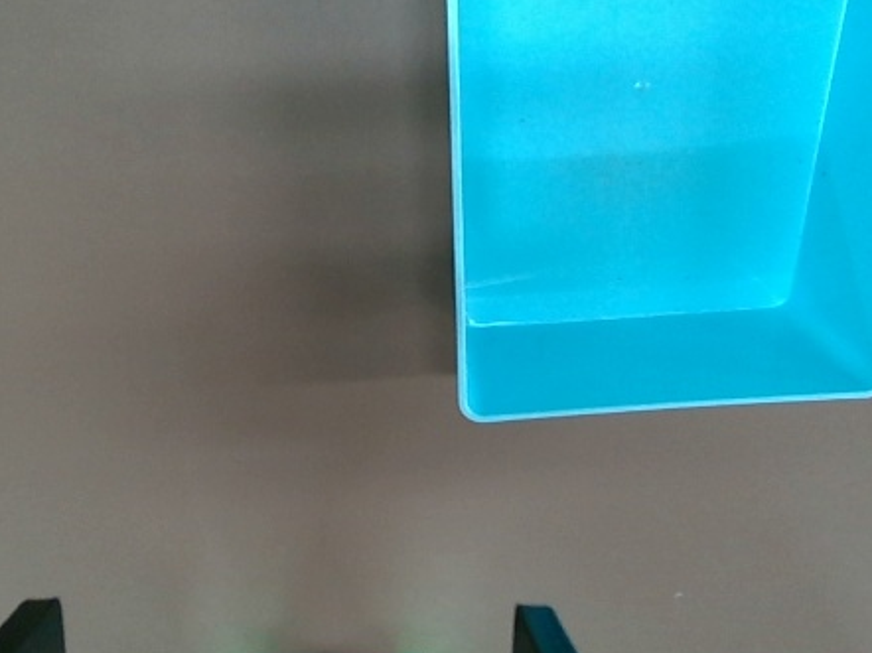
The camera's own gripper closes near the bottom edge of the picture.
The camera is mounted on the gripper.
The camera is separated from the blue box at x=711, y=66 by 17.3 inches.
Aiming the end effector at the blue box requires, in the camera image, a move up.
